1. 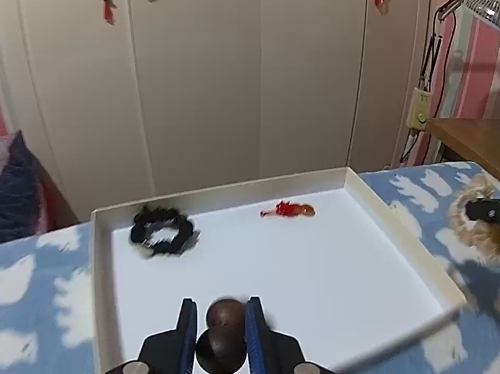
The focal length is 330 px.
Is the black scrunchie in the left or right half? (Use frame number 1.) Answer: Left.
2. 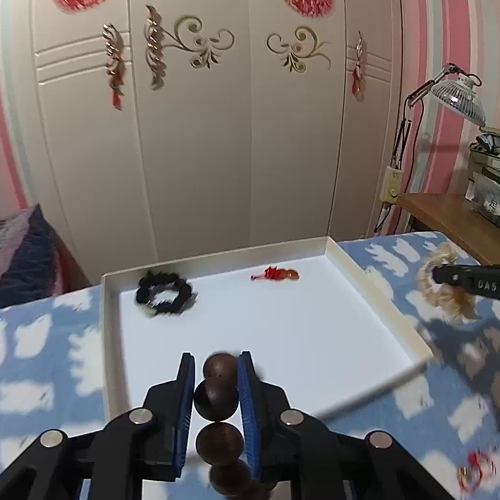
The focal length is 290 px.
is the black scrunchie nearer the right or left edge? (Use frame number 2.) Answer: Left.
